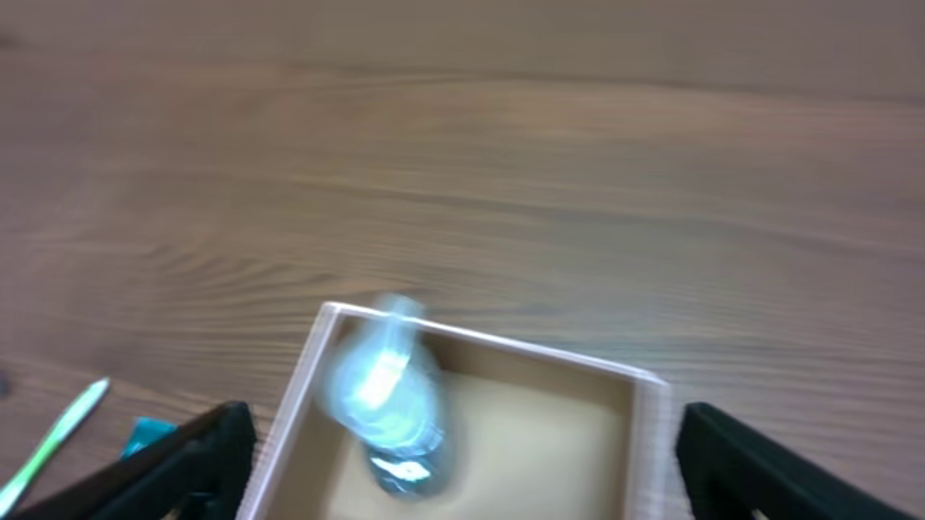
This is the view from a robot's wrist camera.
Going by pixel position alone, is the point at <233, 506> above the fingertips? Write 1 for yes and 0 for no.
0.
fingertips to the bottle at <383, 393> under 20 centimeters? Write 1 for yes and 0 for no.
1
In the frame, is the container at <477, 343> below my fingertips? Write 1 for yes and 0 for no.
0.
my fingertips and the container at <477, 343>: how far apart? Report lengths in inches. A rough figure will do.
7 inches.
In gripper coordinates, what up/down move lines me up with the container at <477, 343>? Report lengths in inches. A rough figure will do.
3 inches down.
